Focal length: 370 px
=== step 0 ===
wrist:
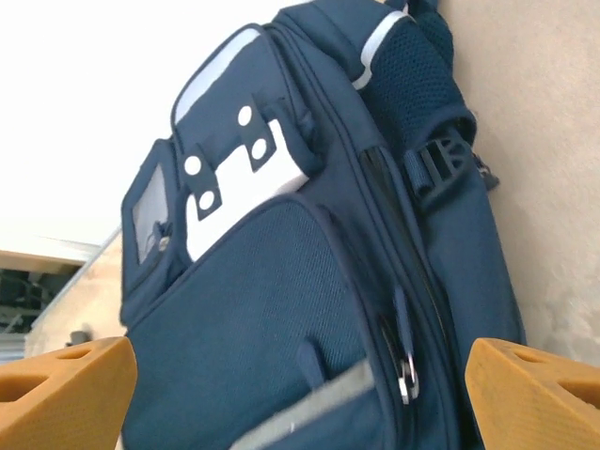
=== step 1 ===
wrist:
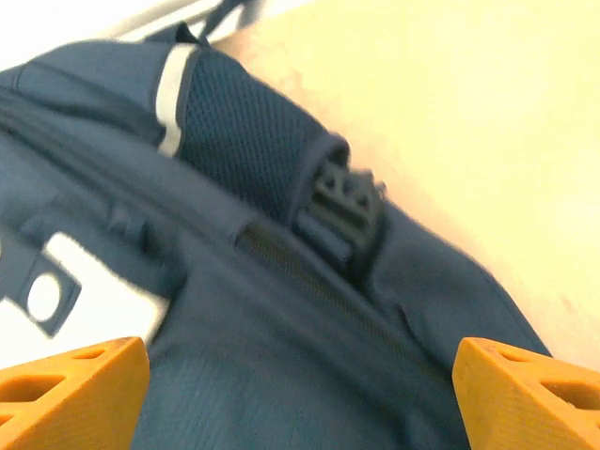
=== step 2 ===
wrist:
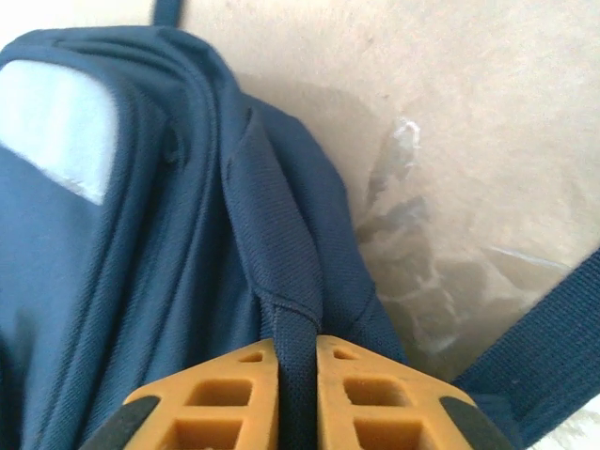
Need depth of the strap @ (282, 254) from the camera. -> That's 0.091 metres.
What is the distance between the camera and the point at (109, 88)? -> I'd estimate 0.111 metres.
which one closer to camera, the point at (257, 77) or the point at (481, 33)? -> The point at (481, 33) is closer to the camera.
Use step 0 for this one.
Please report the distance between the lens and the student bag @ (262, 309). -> Somewhere near 0.205 metres.
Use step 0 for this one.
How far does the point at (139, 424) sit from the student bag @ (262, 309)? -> Straight line: 0.143 metres.
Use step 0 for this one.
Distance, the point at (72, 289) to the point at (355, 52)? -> About 0.662 metres apart.
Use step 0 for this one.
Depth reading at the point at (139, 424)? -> 0.259 metres.
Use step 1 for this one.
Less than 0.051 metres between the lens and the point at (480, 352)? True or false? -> False
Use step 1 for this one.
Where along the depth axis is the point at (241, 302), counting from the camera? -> 0.141 metres or so.
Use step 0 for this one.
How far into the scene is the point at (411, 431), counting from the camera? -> The depth is 0.147 metres.
